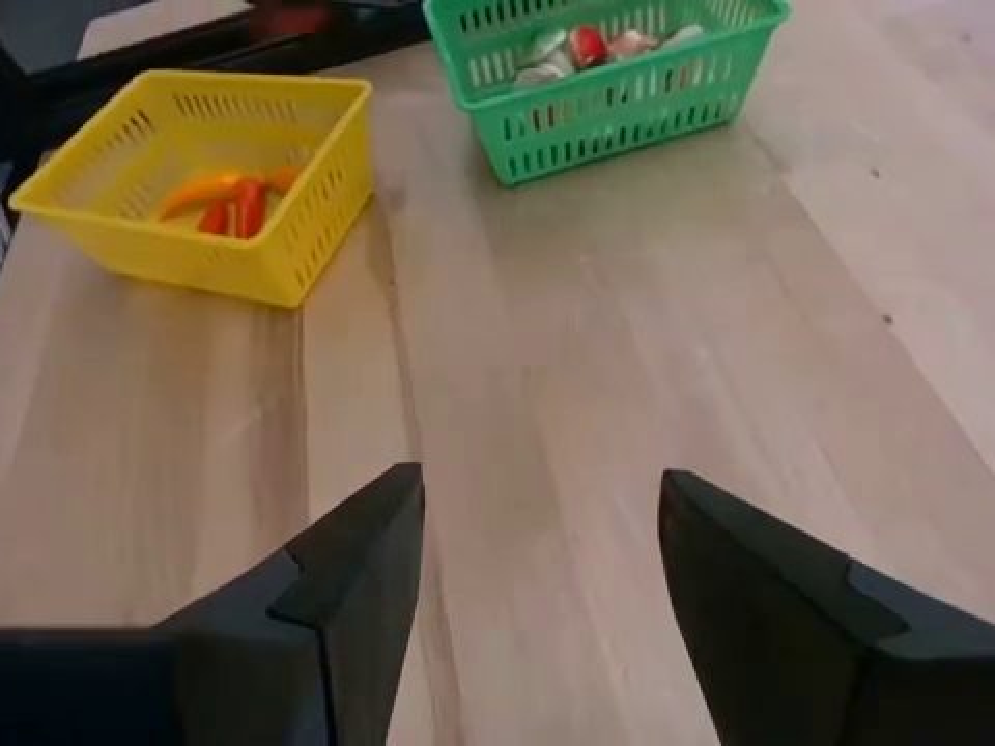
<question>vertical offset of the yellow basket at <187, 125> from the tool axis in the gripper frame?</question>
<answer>Up by 5.6 centimeters</answer>
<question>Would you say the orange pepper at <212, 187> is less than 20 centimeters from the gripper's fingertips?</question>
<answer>No</answer>
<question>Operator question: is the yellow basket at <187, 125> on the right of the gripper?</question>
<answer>No</answer>
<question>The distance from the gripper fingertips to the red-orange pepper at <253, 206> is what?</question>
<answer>30.1 centimeters</answer>
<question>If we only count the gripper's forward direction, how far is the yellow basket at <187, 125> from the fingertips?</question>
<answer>32.2 centimeters</answer>
